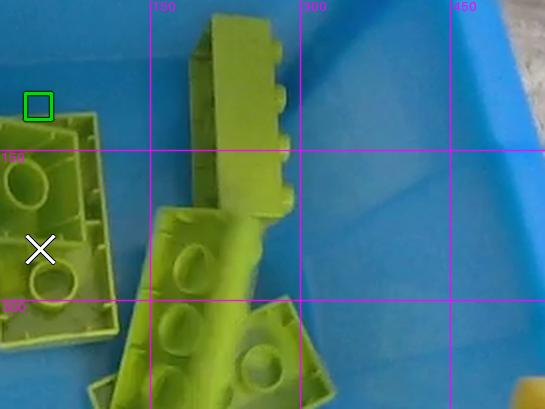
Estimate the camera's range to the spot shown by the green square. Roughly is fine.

About 9 inches

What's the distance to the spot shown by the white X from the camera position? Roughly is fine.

About 7 inches

